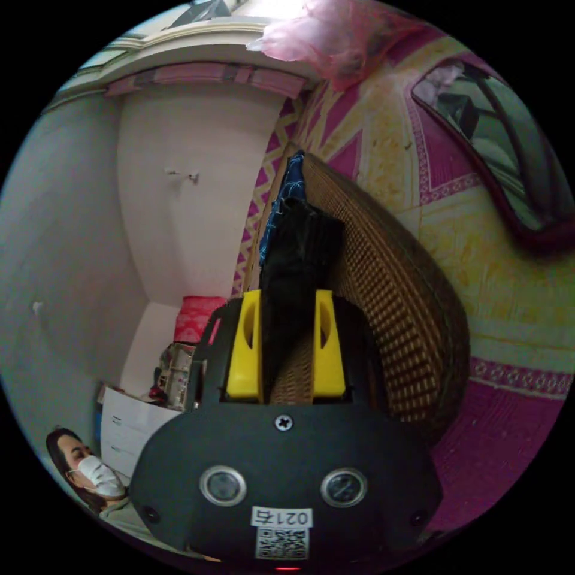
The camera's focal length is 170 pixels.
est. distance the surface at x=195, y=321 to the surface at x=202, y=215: 2.043 m.
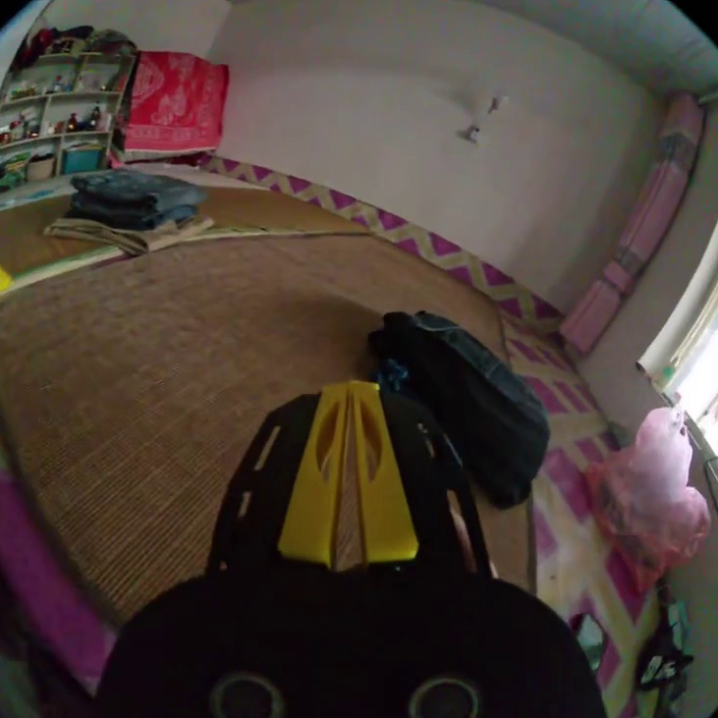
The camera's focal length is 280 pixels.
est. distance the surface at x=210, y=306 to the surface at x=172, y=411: 0.283 m.
